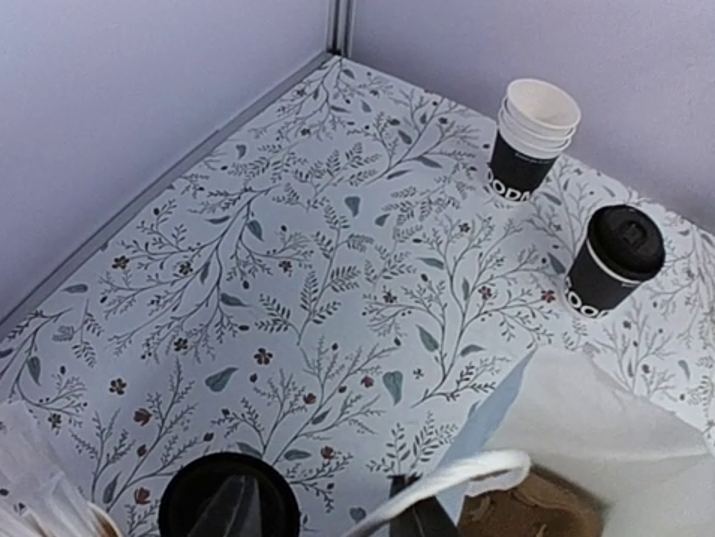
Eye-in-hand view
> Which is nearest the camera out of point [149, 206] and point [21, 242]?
point [21, 242]
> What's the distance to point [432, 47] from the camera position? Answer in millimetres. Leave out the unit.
749
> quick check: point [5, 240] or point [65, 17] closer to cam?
point [65, 17]
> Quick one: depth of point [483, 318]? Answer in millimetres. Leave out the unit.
520
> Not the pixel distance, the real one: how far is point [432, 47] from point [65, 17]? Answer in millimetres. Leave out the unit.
554
